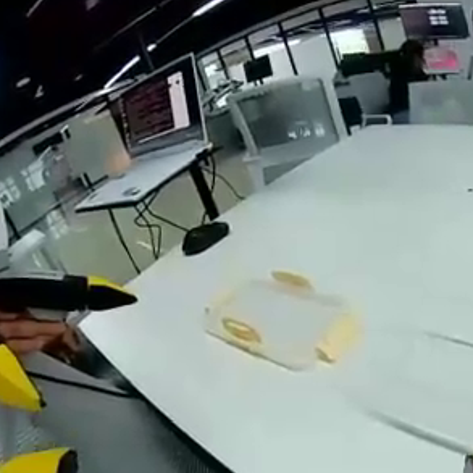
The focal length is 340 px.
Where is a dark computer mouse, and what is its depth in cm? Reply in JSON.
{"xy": [205, 234], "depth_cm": 63.2}
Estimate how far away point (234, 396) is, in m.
0.329
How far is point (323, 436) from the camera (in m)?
0.262
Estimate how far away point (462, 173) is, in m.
0.577
